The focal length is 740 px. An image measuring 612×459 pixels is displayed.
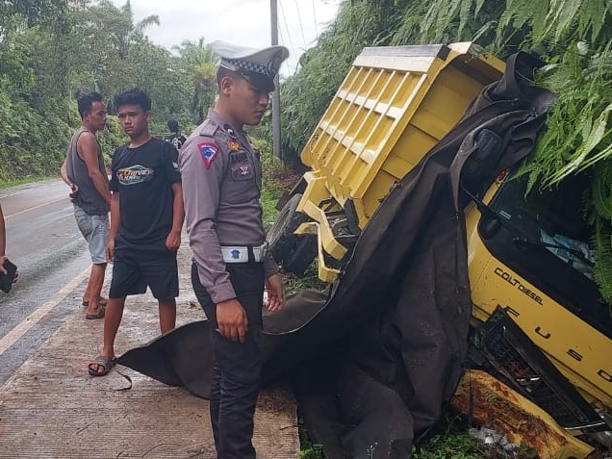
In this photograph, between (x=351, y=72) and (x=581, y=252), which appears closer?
(x=581, y=252)

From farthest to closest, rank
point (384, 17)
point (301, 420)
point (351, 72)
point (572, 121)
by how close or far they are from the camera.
point (384, 17), point (351, 72), point (301, 420), point (572, 121)

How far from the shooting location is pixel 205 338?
4.36m

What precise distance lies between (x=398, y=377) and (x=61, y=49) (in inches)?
1421

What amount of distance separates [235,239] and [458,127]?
66.3 inches

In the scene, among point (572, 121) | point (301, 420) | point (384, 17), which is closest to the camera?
point (572, 121)

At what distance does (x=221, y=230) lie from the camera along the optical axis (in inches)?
127

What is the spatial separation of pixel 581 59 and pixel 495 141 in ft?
1.99

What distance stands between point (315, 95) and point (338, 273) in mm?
7593

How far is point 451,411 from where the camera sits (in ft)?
13.4

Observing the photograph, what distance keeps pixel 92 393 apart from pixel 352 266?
6.05ft

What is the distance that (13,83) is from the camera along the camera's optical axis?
85.0ft

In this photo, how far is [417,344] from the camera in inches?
154

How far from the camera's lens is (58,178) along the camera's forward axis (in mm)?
28839

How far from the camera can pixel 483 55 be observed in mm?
4884

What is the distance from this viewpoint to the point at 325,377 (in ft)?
14.0

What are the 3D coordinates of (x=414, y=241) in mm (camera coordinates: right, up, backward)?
(564, -70, -4046)

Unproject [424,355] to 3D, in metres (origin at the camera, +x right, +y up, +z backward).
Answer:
(0.60, -0.65, -3.87)

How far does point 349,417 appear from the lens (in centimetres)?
402

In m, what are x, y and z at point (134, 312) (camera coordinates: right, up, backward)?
(-1.55, -0.75, -6.52)

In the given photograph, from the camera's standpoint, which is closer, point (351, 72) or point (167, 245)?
point (167, 245)

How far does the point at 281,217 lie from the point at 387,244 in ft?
15.0

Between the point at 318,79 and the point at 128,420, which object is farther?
the point at 318,79
